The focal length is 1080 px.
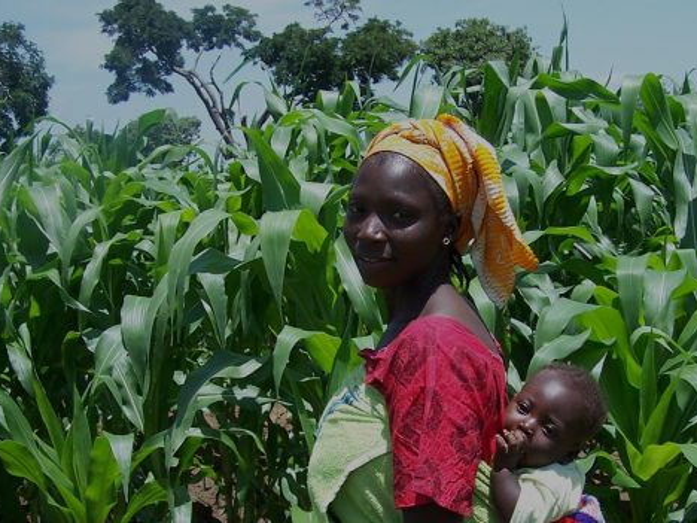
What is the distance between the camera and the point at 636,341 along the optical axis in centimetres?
214

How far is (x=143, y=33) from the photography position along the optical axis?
128 ft

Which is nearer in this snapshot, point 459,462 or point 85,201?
point 459,462

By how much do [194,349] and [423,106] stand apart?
0.89 metres

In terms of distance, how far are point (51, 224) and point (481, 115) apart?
1.19 m

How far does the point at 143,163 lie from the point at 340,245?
146cm

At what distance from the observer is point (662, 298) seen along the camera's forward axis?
2.11 meters

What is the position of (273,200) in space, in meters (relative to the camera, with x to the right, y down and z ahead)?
(-0.17, -0.14, 2.45)

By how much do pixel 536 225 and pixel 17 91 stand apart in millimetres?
37195

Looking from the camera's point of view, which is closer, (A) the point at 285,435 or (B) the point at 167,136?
(A) the point at 285,435

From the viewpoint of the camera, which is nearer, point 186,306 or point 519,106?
point 186,306

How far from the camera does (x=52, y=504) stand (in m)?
2.35

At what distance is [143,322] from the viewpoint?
7.41 feet

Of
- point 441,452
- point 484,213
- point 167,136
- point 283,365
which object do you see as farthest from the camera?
point 167,136

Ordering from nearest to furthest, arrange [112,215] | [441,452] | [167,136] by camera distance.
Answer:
[441,452]
[112,215]
[167,136]

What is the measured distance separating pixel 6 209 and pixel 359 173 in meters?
1.83

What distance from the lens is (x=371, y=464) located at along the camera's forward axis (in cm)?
133

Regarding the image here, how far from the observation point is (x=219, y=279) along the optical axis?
229 centimetres

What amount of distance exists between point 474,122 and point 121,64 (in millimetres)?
37830

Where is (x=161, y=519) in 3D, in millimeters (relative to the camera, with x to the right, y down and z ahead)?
(-456, 630, 2657)

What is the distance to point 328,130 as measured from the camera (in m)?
2.85

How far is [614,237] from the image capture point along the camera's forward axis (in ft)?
10.1

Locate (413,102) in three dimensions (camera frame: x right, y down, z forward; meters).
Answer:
(0.17, -0.43, 2.90)
